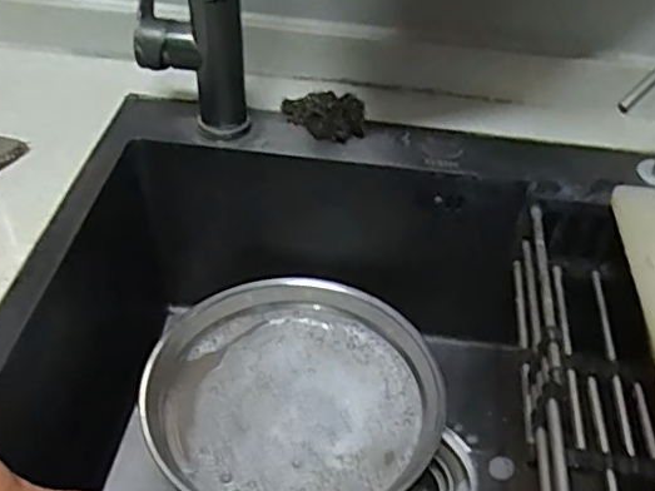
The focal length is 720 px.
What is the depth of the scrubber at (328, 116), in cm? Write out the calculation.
Opposite edges: (280, 110), (366, 121)
True span ≈ 7.8 cm
Span in pixels = sqrt((366 - 280)^2 + (121 - 110)^2) = 87 px
Depth = focal length * true span / span in pixels = 720 * 7.8 / 87 = 64.6 cm
